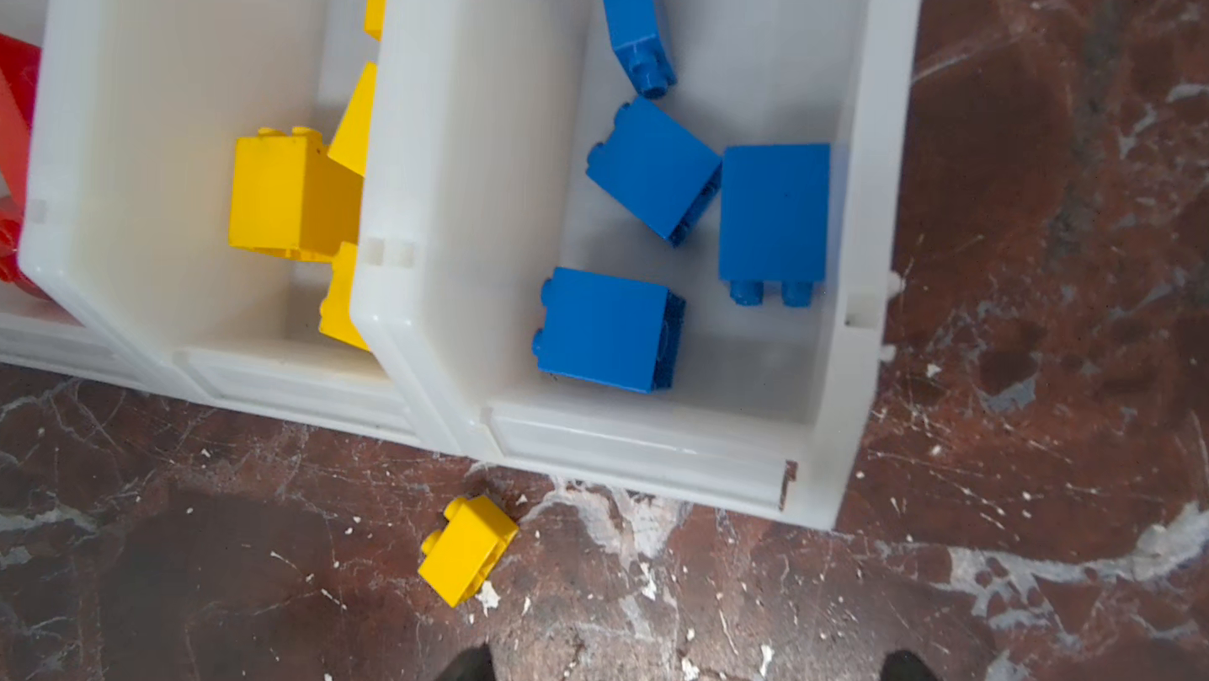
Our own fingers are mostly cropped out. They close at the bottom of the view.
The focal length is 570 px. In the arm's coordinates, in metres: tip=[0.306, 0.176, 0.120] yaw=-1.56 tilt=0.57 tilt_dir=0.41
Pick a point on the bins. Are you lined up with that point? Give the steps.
Bins: pixel (642, 453)
Where the gripper would land: (749, 518)
Gap right in the image ~ -0.028 m
Gap up in the image ~ 0.025 m
Image right, in the arm's axes = (cos(yaw), sin(yaw)) = (cos(-1.56), sin(-1.56)) = (0.011, -1.000)
Image up, in the arm's axes = (-sin(yaw), cos(yaw)) = (1.000, 0.011)
Move = gap right * image right + gap up * image up = -0.028 * (0.011, -1.000) + 0.025 * (1.000, 0.011) = (0.025, 0.028) m
New position = tip + move = (0.306, 0.176) + (0.025, 0.028) = (0.331, 0.204) m
Length of the move = sqrt(0.025**2 + 0.028**2) = 0.038 m
Lined up (within 0.02 m)? 0.038 >= 0.02, so no
